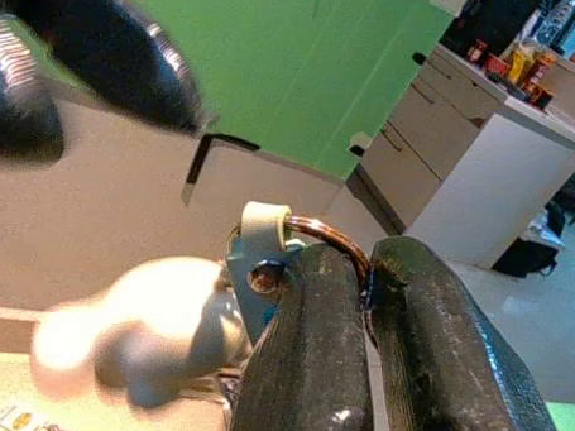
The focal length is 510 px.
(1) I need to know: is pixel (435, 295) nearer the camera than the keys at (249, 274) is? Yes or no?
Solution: yes
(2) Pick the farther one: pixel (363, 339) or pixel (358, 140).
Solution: It's pixel (358, 140).
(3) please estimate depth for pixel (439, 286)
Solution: That's 75 millimetres.
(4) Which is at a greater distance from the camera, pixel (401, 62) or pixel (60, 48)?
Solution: Pixel (401, 62) is the more distant one.
